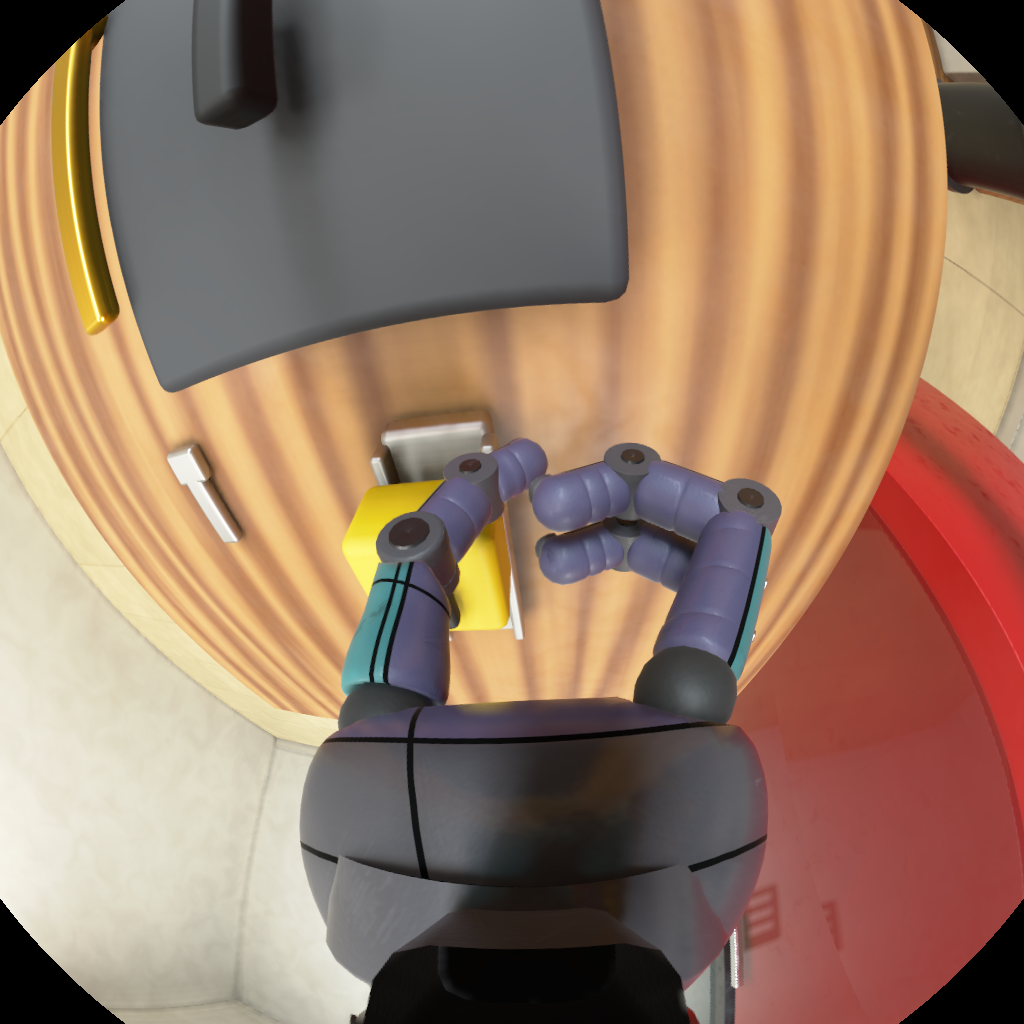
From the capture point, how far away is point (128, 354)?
11.9cm

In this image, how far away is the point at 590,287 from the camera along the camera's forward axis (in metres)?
0.06

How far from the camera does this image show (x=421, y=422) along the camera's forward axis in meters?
0.14

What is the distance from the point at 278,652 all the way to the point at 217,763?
4625 mm

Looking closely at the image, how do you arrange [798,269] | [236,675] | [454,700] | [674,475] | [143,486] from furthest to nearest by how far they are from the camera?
[236,675]
[454,700]
[143,486]
[798,269]
[674,475]

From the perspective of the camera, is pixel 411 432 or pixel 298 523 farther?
pixel 298 523

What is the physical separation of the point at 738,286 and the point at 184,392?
25.1 centimetres

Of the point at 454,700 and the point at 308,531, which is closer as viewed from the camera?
the point at 308,531

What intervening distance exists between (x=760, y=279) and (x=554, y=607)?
20.8 centimetres

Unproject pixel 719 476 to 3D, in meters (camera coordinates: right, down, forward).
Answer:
(0.101, -0.017, 0.169)

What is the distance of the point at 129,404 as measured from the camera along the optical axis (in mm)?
137

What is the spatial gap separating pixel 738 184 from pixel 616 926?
0.17 m

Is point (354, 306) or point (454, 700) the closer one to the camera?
point (354, 306)

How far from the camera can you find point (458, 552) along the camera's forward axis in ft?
0.24

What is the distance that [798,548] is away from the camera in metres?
0.20

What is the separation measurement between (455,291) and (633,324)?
0.09m

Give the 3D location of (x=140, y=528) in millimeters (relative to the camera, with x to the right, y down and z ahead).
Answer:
(-290, 13, 203)

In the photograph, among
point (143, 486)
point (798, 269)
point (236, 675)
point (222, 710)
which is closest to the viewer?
point (798, 269)

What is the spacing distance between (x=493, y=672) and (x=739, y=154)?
1.158 ft

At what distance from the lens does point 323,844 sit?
0.03 meters

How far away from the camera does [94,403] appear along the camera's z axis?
0.13 metres

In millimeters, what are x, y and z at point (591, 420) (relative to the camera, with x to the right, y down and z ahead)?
(32, -37, 153)

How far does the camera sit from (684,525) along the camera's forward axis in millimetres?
60
